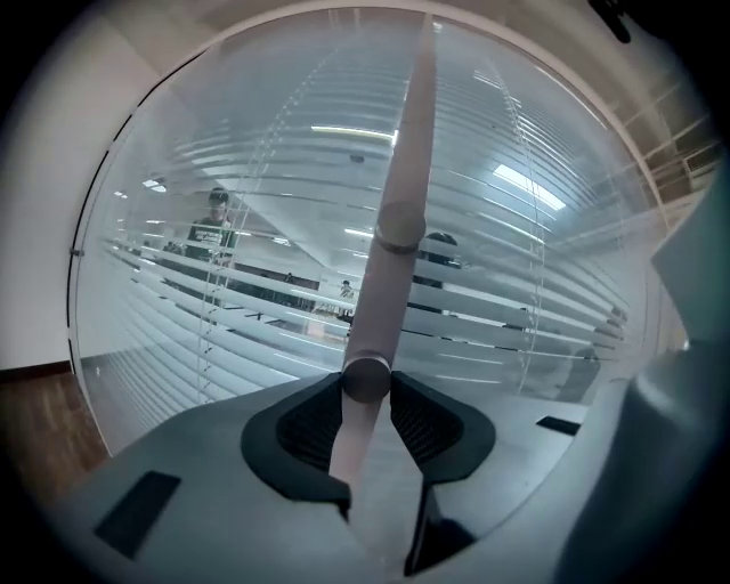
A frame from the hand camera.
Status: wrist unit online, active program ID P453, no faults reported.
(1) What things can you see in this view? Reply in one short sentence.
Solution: I can see a glass partition with blinds, a post with round fittings, dark gripper fingers, ceiling lights, a wood floor and people behind the glass.
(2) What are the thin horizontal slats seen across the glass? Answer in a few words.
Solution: Window blinds
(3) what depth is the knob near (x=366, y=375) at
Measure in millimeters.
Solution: 96
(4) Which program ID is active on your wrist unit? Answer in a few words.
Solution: Program P453
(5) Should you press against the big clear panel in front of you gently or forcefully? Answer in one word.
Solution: Gently
